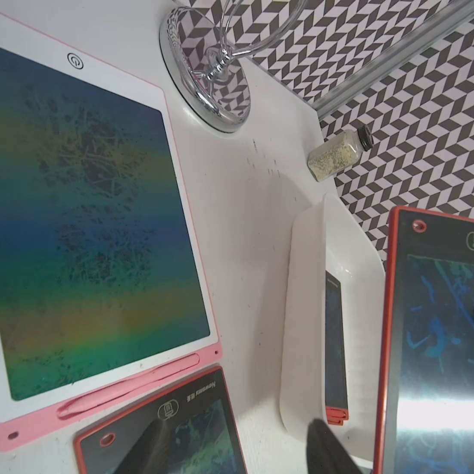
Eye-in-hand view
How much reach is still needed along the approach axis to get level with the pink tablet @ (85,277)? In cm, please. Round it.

Roughly 14 cm

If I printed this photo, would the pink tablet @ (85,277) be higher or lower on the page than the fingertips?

Higher

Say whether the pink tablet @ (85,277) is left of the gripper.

Yes

